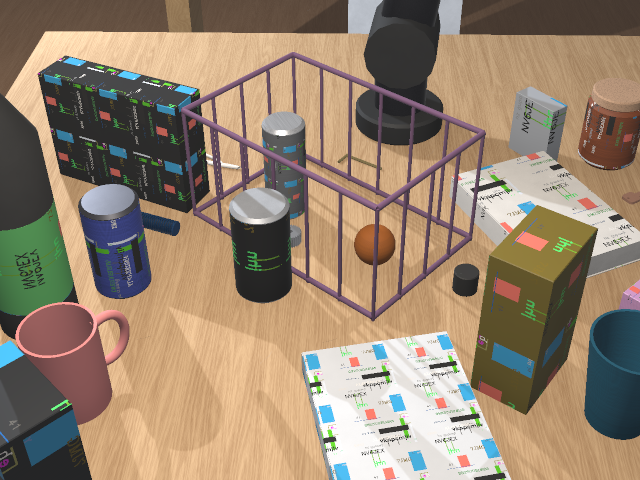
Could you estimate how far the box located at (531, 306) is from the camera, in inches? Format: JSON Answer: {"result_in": 32}
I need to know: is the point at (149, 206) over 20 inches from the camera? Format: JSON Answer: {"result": true}
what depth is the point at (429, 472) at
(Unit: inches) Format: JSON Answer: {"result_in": 32}
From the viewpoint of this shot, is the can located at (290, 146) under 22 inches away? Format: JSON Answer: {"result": false}
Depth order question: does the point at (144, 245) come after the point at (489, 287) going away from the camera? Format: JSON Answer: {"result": true}
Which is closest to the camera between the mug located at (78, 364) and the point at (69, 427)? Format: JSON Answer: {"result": "point at (69, 427)"}
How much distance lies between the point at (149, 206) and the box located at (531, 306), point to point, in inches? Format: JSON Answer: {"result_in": 22}
